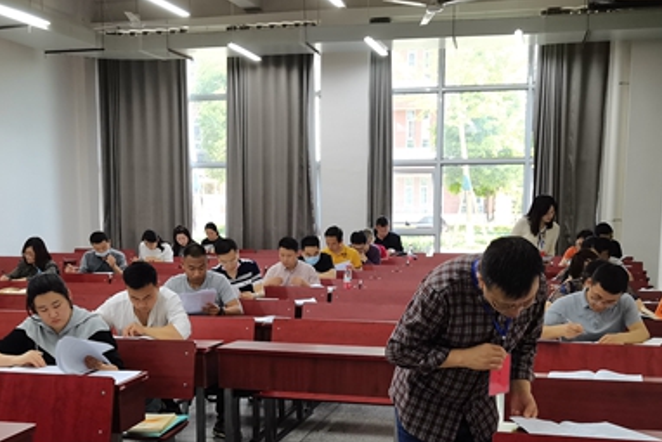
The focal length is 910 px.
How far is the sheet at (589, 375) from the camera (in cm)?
380.3
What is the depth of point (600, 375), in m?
3.793
